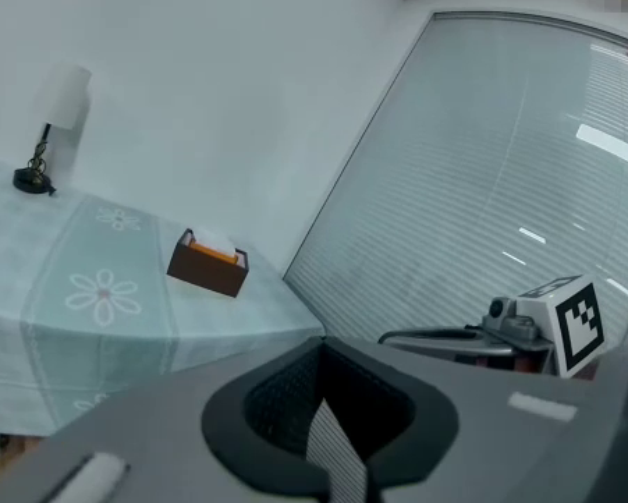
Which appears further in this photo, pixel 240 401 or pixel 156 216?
pixel 156 216

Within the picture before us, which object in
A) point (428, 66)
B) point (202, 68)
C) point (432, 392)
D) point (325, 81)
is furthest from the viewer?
point (325, 81)

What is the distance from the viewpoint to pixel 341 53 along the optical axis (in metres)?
0.760

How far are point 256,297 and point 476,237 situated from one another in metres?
0.675

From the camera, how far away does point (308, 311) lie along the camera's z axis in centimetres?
73.6

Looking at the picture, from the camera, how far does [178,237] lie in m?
0.698

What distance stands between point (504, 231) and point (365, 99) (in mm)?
807

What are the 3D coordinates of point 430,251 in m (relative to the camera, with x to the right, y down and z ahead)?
(0.345, 0.003, 0.567)

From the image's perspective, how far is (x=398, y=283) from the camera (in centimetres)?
61.2

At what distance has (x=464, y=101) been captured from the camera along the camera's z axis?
21.49 inches

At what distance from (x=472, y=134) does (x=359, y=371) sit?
2.619ft

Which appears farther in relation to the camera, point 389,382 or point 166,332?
point 166,332

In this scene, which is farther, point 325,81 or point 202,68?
point 325,81

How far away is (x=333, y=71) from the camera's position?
0.830m

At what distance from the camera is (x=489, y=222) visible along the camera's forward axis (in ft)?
1.545

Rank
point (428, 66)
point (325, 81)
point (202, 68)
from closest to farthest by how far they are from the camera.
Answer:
point (202, 68) < point (428, 66) < point (325, 81)

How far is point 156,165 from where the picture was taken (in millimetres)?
644

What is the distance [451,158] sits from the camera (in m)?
0.563

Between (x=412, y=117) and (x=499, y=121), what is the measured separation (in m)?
0.318

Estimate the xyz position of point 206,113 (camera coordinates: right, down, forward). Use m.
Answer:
(-0.415, -0.516, 0.663)

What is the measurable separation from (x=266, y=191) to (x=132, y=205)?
58.6 centimetres

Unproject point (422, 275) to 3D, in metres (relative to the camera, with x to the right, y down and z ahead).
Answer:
(0.318, 0.072, 0.570)

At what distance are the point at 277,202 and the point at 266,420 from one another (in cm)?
104.2
